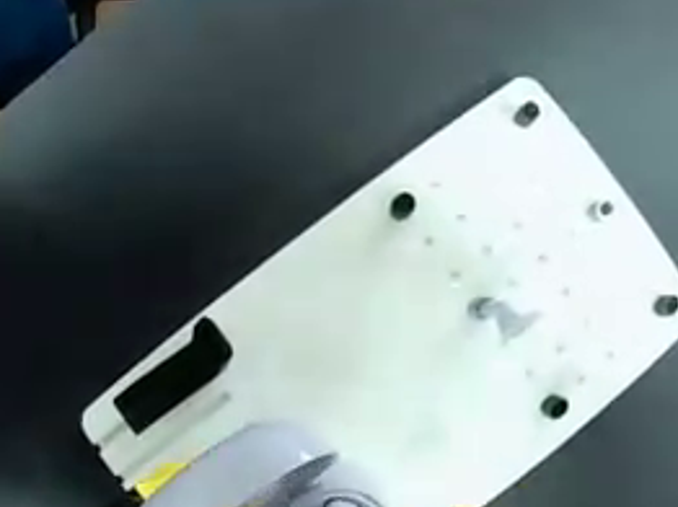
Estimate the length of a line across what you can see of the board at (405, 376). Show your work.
Real span ≈ 15.8 cm
Edges: (297, 238), (496, 493)
Span in the image = √((496 − 297)² + (493 − 238)²) = 323 px
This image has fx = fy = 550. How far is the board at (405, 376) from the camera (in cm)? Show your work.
Depth = focal length × real span ÷ span in the image = 550 × 15.8 ÷ 323 = 26.9 cm
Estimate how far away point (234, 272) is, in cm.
26.5
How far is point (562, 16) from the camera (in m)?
0.266
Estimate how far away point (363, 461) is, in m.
0.257
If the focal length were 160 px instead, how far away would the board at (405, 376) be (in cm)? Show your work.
Depth = focal length × real span ÷ span in the image = 160 × 15.8 ÷ 323 = 7.8 cm
